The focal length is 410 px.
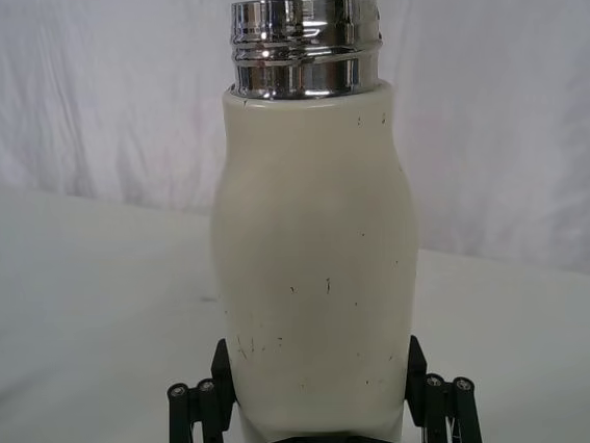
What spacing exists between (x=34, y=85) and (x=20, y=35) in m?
0.076

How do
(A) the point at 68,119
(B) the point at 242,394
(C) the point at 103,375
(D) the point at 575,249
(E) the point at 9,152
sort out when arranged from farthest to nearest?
(E) the point at 9,152
(A) the point at 68,119
(D) the point at 575,249
(C) the point at 103,375
(B) the point at 242,394

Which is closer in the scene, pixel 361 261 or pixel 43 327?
pixel 361 261

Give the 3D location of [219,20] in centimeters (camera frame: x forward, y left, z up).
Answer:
(51.4, 9.6, 25.5)

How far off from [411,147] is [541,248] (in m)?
0.196

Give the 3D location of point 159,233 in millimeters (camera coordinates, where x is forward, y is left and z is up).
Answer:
(537, 176, -16)

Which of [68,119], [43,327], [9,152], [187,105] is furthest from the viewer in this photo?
[9,152]

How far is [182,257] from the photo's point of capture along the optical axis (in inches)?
18.93

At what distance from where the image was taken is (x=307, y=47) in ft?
0.339

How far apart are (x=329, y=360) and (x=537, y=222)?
1.423 feet

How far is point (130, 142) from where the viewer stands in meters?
0.655

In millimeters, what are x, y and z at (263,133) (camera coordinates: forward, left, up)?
(110, 8, 24)

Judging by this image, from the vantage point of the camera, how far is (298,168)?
110mm

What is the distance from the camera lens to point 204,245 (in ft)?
1.648

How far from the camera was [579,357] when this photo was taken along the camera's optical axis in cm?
31.1

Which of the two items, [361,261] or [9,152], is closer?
[361,261]

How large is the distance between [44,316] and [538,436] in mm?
416

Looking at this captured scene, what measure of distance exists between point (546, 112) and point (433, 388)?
1.271 ft

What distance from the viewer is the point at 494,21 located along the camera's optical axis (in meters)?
0.404

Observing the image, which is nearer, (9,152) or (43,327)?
(43,327)

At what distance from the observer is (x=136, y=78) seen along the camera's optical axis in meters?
0.599

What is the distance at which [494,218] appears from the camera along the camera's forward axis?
1.591 ft

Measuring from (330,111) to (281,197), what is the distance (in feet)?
0.086
